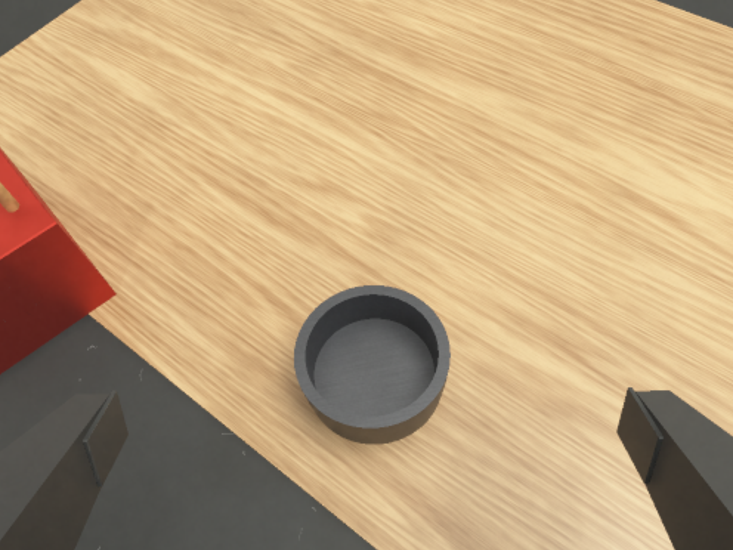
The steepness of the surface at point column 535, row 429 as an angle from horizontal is 0 degrees.
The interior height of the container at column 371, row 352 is 1.6 cm.
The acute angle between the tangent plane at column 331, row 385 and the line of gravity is 90 degrees.
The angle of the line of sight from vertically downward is 32 degrees.
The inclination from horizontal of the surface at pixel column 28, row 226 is 0 degrees.
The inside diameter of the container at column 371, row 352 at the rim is 4.1 cm.
